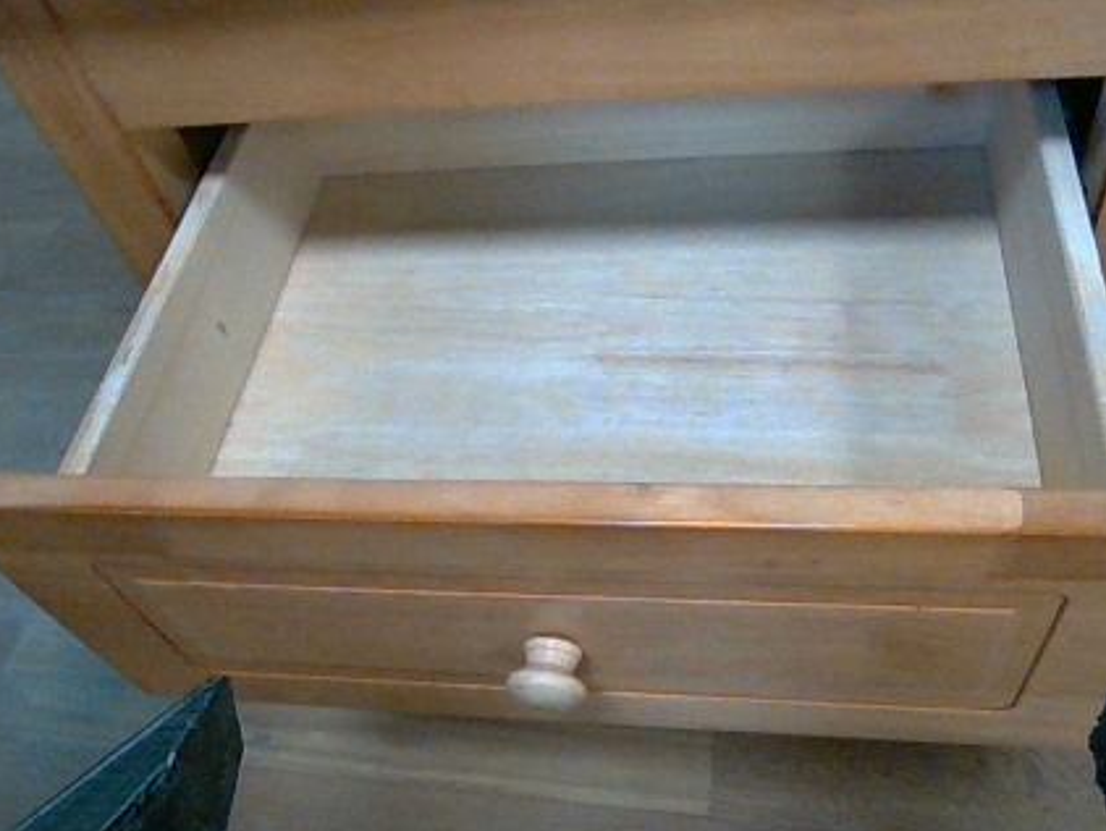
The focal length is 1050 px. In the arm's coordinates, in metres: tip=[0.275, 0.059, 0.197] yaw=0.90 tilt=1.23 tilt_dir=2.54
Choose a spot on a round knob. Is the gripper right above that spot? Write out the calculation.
Round knob: at (549, 669)
Where the gripper would land: below the image
Gap right in the image ≈ -0.048 m
Gap up in the image ≈ 0.119 m
Image right, in the arm's axes = (cos(yaw), sin(yaw)) = (cos(0.90), sin(0.90)) = (0.622, 0.783)
Image up, in the arm's axes = (-sin(yaw), cos(yaw)) = (-0.783, 0.622)
Move = gap right × image right + gap up × image up = -0.048 × (0.622, 0.783) + 0.119 × (-0.783, 0.622) = (-0.123, 0.036) m
Target = tip + move = (0.275, 0.059) + (-0.123, 0.036) = (0.152, 0.095) m
Length of the move = √((-0.123)² + 0.036²) = 0.128 m
Lined up (within 0.02 m)? 0.128 ≥ 0.02, so no
